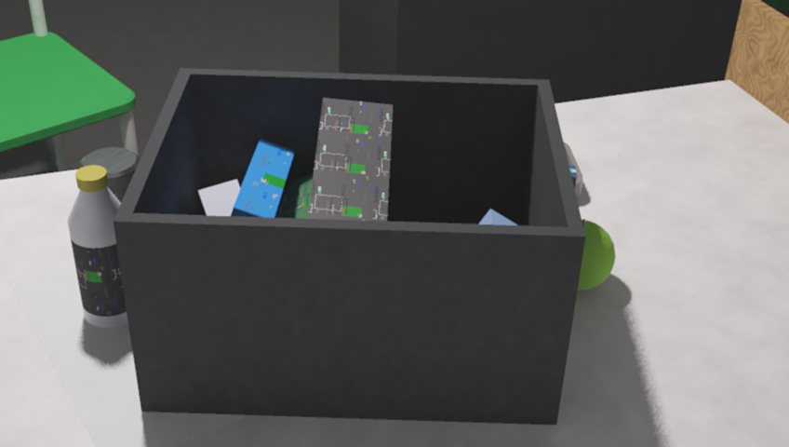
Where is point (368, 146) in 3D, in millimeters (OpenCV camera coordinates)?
(-25, -76, 1036)

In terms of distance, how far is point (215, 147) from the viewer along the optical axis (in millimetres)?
1175

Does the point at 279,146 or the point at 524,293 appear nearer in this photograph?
the point at 524,293

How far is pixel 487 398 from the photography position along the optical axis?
0.991 metres

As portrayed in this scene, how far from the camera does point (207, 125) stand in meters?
1.160

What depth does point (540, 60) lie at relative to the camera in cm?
238.0

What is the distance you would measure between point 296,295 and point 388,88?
0.302 meters

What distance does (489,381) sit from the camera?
0.979 m

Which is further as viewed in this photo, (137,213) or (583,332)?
(583,332)

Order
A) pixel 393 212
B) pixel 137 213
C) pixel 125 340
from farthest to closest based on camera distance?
pixel 393 212 → pixel 125 340 → pixel 137 213

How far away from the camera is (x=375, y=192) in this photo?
990mm

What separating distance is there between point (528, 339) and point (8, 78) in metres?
1.534

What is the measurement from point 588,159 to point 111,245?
67.6 centimetres

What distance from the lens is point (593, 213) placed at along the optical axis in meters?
1.322

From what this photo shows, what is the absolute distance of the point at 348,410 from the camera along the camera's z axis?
3.290ft

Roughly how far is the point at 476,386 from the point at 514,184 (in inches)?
11.62

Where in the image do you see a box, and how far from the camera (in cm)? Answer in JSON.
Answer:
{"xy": [352, 161], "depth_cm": 101.7}

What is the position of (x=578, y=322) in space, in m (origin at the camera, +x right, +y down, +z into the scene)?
(0.200, 0.108, 1.140)
